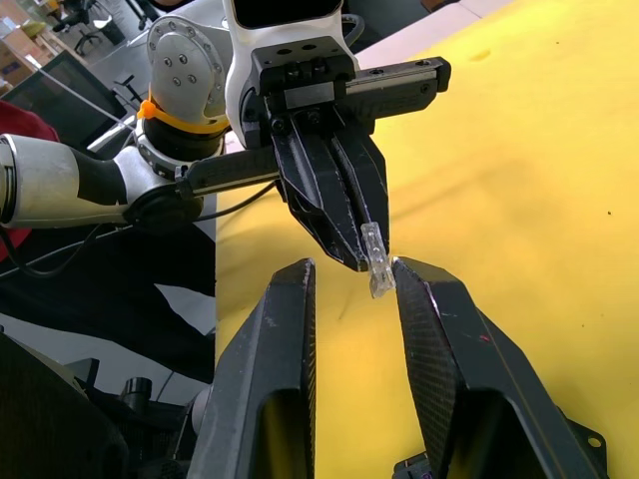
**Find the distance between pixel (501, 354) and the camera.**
6.3cm

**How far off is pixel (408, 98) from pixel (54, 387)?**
28.8cm

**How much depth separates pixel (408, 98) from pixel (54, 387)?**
9.6cm

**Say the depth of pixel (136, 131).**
29.1cm

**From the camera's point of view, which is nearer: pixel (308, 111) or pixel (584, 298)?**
Pixel (308, 111)

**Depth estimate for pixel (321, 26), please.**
15.2cm

